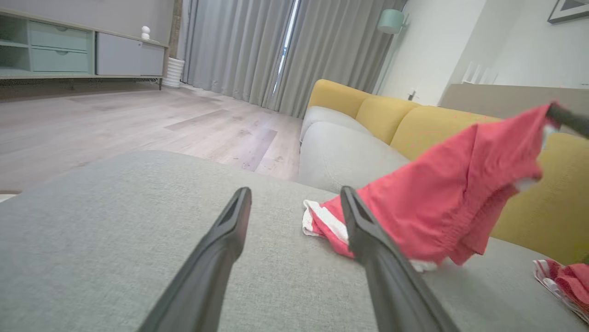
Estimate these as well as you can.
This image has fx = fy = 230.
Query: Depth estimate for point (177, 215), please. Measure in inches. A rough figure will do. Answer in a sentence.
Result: The z-distance from the camera to point (177, 215) is 11 inches.
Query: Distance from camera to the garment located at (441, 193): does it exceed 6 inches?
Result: Yes.
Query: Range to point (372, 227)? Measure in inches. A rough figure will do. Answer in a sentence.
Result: In camera coordinates, point (372, 227) has a depth of 3 inches.
